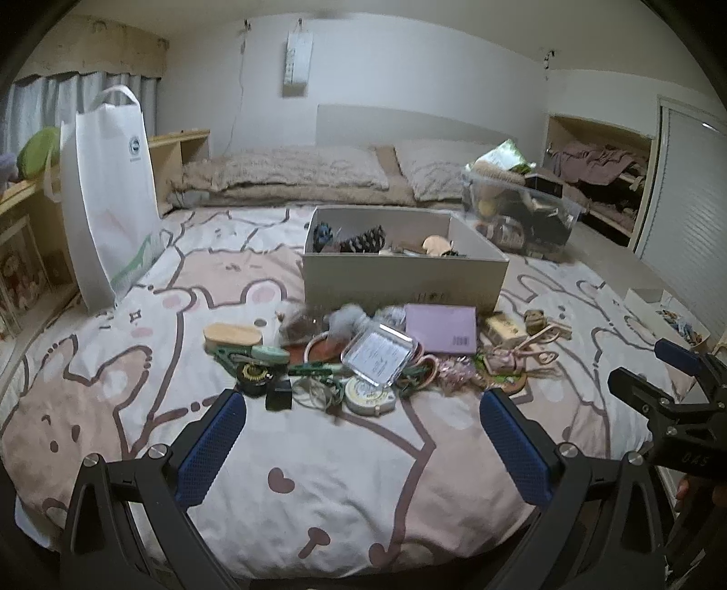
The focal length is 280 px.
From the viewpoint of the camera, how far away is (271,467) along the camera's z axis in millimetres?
225

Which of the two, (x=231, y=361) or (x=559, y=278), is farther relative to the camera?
(x=559, y=278)

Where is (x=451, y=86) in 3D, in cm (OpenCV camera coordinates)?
(48.8, -120.3, 107.4)

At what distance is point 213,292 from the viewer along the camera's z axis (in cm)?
47.1

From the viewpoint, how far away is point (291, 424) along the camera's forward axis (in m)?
0.274

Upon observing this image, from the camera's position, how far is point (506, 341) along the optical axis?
37.0cm

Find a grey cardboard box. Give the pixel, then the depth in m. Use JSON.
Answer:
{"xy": [404, 276], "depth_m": 0.383}

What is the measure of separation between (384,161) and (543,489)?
4.372ft

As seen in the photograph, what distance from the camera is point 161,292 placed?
440 millimetres

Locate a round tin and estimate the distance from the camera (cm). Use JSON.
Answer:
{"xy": [369, 395], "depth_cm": 30.2}

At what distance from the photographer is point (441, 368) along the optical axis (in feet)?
1.083

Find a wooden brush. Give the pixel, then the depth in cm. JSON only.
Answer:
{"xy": [232, 337], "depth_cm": 34.8}

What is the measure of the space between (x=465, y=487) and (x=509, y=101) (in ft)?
6.021

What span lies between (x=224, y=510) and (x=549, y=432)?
35.8 centimetres

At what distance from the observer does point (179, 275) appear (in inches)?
19.57

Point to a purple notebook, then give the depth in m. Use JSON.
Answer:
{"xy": [441, 327], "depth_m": 0.357}

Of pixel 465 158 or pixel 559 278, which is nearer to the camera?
pixel 559 278

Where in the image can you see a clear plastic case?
[379,356]

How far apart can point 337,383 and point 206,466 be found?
0.249 m

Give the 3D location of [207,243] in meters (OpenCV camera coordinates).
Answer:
(-0.398, -0.176, 0.633)

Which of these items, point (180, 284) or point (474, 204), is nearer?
point (180, 284)

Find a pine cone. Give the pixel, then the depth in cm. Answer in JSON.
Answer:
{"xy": [364, 238], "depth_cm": 52.8}

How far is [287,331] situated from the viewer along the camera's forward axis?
1.176 ft
